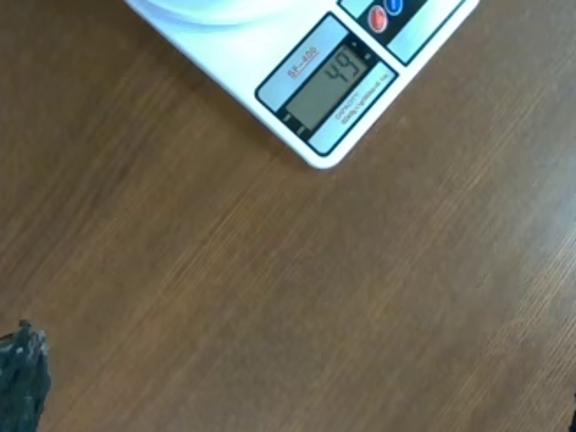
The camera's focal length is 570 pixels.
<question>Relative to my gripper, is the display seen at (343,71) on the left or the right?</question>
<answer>right</answer>
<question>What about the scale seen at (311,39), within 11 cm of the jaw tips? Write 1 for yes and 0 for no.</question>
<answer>0</answer>
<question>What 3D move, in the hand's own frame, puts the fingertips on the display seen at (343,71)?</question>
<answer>right by 1.3 cm, down by 2.2 cm and forward by 25.3 cm</answer>
